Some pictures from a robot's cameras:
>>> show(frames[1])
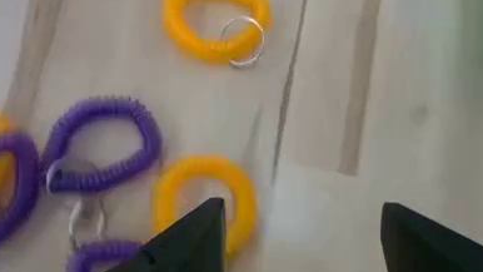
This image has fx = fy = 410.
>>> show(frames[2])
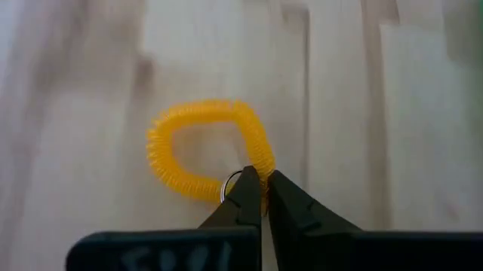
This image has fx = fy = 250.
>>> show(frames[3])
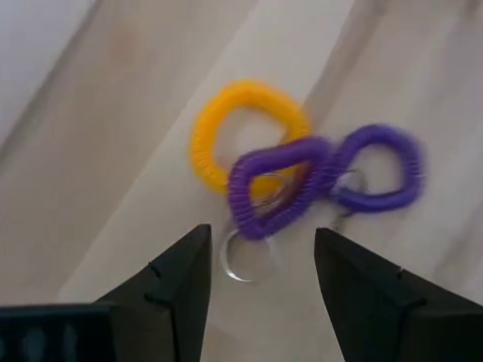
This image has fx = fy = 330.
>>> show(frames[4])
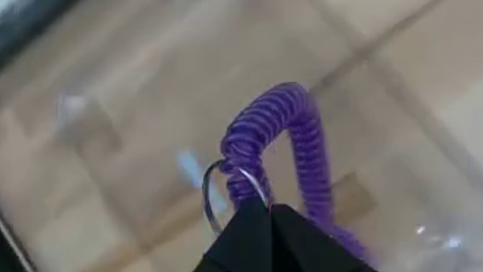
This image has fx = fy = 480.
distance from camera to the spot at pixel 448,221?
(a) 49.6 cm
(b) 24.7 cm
b
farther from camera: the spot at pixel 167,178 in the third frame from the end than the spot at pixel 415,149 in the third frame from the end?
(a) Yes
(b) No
b
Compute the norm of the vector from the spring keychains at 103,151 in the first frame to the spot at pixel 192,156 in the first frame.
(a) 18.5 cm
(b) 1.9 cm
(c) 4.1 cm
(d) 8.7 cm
c
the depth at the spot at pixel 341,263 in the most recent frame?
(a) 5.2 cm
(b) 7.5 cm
b
